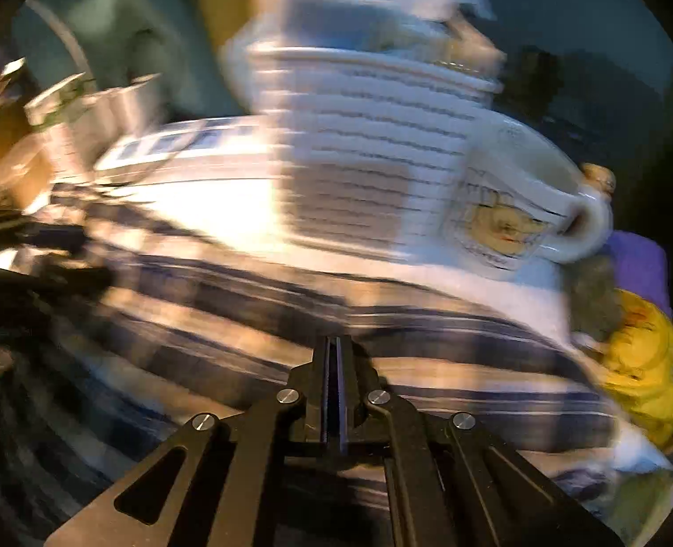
The spot at pixel (460, 287) and the white woven basket at pixel (373, 157) are 3.7 in apart.
The duck mug at pixel (515, 211) is at a depth of 4.8 in.
The white woven basket at pixel (373, 157) has a depth from the camera of 4.5 in.
The distance between the lens and the spot at pixel (125, 344) is 4.5 in.
The segment joining the spot at pixel (451, 231) and the duck mug at pixel (515, 211) has a length of 1.7 in.
Measured point to point, the spot at pixel (229, 319) and the spot at pixel (125, 344) are 2.6 in apart.
